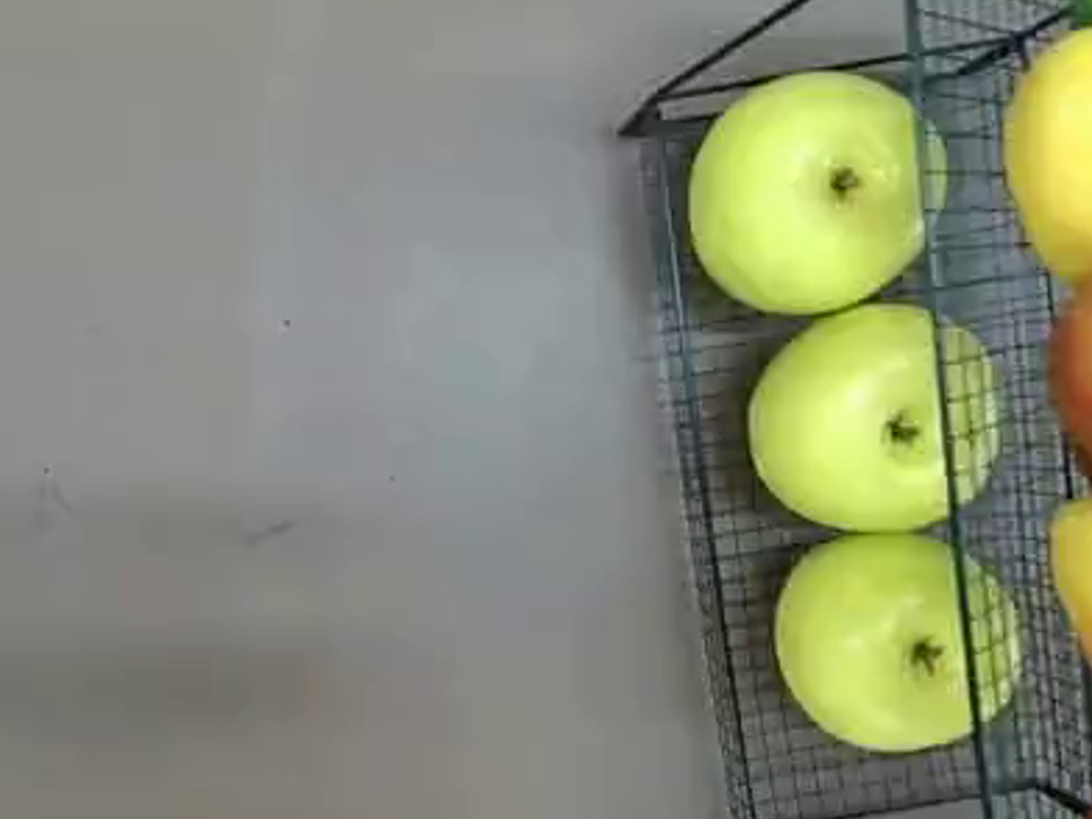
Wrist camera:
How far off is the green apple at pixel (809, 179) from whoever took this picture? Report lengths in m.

0.466

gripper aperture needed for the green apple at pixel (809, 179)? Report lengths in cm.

9.8

